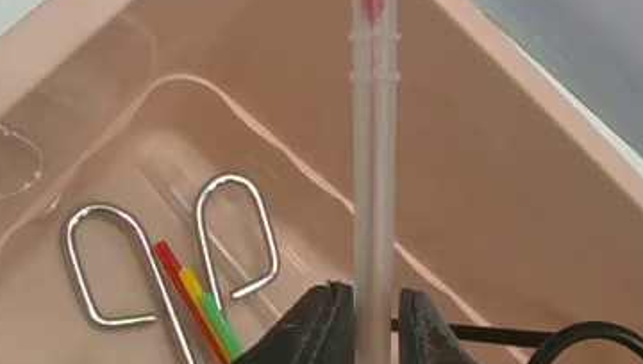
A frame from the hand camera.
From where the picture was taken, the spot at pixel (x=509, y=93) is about 23.1 cm away.
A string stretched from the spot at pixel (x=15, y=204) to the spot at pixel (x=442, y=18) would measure 14.9 cm.
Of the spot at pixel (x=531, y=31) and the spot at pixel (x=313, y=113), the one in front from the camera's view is the spot at pixel (x=313, y=113).
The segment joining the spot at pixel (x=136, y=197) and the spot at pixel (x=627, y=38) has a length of 31.8 cm.
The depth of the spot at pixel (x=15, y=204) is 26.2 cm.
